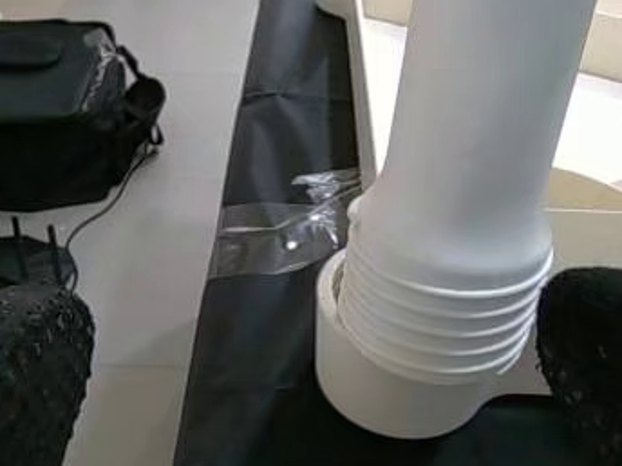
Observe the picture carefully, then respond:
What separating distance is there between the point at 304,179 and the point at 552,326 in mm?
234

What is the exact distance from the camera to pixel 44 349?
84 millimetres

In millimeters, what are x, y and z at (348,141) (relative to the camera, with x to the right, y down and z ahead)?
(18, -44, 361)

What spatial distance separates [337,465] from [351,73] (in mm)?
259

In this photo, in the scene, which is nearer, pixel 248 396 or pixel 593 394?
pixel 593 394

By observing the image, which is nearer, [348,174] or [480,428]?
[480,428]

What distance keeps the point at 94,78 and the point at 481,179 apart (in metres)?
1.323

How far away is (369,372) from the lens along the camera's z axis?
202 millimetres

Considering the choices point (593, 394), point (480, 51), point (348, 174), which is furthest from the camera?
point (348, 174)

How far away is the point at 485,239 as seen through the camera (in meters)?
0.176

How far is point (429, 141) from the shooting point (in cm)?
17.0

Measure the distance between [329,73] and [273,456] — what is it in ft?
0.863

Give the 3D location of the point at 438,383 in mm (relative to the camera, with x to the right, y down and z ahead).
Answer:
(33, 40, 195)

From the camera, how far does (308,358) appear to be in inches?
9.44

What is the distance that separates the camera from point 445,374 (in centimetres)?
19.3

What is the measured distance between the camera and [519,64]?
153 mm

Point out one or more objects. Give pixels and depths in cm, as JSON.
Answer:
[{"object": "socket", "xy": [405, 396], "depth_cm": 20.2}]

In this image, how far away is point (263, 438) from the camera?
0.703 ft
